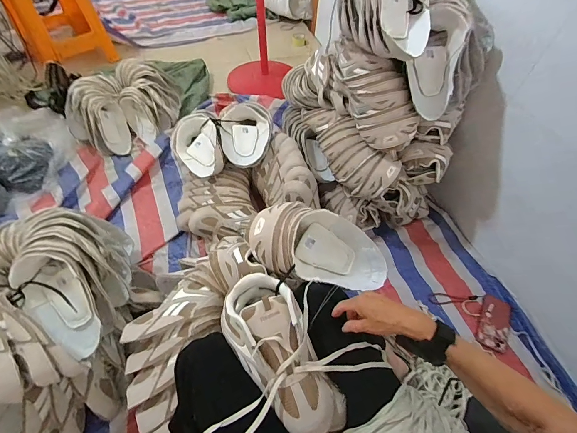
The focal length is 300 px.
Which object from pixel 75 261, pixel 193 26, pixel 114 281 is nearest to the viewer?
pixel 75 261

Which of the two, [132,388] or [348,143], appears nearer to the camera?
[132,388]

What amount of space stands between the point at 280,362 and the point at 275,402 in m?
0.064

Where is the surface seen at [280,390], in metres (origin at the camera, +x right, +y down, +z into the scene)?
(-0.012, 0.265, 0.465)

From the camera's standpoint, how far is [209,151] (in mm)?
1031

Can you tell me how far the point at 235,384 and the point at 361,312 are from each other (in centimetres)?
23.3

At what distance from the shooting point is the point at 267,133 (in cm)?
103.9

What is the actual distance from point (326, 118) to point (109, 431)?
0.994 m

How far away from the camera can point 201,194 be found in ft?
3.358

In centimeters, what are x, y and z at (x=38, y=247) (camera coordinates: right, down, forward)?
(-54.3, 6.8, 66.0)

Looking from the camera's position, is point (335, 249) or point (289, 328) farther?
point (335, 249)

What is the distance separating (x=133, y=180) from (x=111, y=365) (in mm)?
644

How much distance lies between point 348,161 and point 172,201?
63.9cm

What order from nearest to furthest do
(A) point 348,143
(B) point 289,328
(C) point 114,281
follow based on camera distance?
(B) point 289,328
(C) point 114,281
(A) point 348,143

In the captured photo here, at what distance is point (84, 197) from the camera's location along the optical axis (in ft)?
3.647

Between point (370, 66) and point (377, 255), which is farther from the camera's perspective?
point (370, 66)

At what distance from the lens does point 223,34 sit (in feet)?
6.008

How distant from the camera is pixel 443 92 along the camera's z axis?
0.733m

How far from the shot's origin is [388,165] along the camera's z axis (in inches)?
33.26

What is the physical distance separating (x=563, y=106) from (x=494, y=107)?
142 millimetres

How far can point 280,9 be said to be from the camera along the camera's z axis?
1.912 m

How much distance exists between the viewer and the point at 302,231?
0.681 m

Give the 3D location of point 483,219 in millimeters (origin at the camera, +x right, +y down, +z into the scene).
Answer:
(607, 10, 949)
